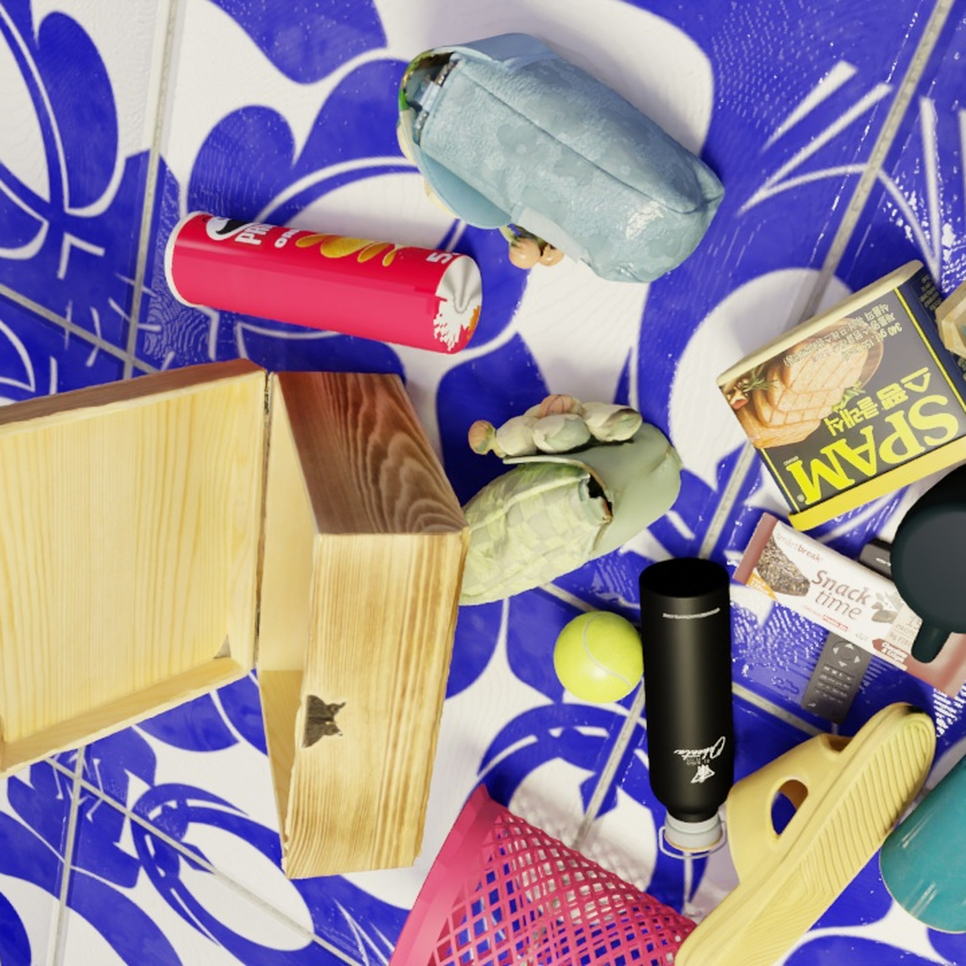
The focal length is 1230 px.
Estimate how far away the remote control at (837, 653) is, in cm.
80.8
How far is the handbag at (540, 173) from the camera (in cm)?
73.2
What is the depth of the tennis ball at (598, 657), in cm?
87.6
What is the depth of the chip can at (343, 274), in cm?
86.1
